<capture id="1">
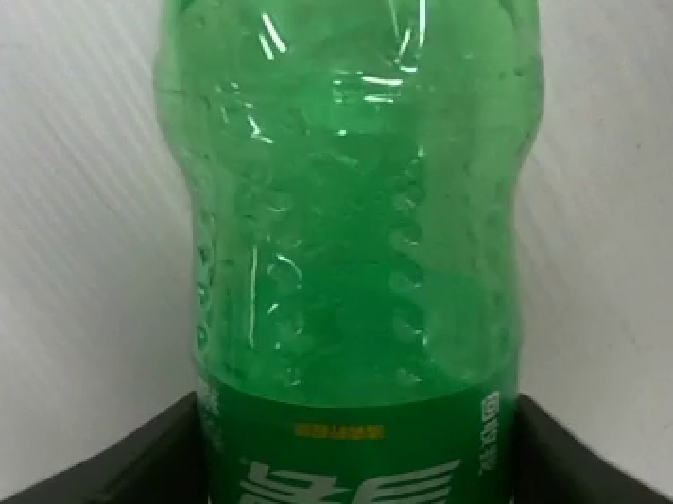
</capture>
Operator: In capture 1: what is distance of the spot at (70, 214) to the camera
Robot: approximately 165 mm
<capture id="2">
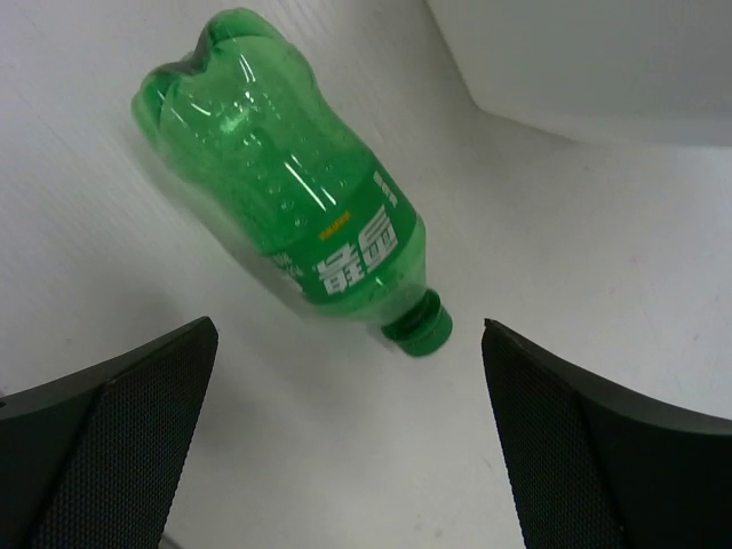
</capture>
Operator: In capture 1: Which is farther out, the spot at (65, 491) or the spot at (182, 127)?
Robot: the spot at (182, 127)
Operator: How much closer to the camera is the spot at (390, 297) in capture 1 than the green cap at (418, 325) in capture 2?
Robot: 99 mm
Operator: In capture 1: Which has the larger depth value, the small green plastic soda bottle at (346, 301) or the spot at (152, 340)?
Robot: the spot at (152, 340)
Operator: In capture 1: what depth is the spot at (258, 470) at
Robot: approximately 117 mm
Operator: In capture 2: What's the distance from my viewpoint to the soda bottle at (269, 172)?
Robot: approximately 150 mm
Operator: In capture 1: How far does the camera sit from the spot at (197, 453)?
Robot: approximately 134 mm
